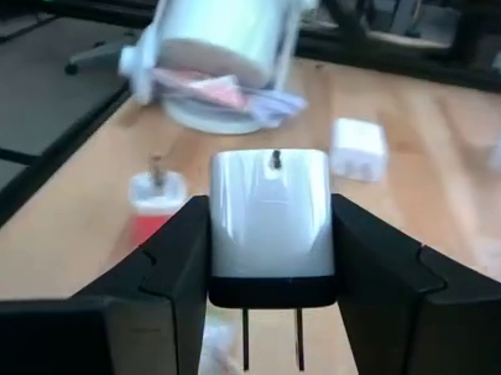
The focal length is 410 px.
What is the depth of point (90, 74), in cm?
227.2
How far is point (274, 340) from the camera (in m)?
0.187
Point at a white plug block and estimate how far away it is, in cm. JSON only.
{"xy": [270, 220], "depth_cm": 8.9}
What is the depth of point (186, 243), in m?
0.078
